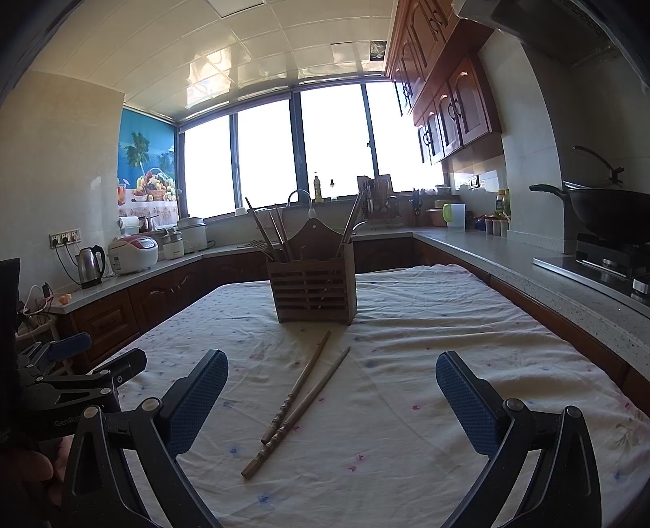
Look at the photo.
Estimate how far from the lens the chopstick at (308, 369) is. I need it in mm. Estimated at 303 mm.
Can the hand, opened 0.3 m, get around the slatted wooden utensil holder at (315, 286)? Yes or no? Yes
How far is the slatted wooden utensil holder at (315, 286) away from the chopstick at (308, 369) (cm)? Around 16.6 cm.
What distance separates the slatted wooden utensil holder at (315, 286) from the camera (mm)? 435 mm, roughly.
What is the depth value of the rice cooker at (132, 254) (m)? About 1.093 m from the camera.
